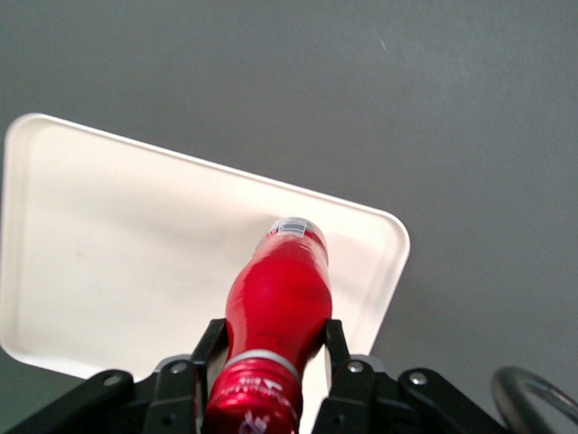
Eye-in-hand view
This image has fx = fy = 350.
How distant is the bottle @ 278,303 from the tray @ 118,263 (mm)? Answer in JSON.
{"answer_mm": 267}
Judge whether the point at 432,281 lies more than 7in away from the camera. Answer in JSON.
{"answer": true}
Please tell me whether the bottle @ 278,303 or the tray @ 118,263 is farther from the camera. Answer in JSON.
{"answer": "tray"}
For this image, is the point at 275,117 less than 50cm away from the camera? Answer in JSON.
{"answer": true}
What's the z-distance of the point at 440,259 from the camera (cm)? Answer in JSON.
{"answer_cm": 33.6}
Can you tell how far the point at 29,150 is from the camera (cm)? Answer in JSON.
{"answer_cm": 31.5}
